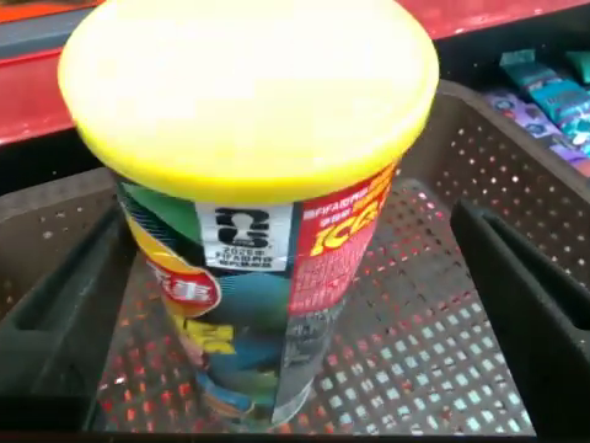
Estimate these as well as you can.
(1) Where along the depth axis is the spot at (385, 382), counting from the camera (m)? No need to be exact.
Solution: 0.25 metres
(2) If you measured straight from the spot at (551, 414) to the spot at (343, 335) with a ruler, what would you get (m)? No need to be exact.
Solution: 0.19 metres
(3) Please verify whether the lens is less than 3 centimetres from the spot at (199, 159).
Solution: no
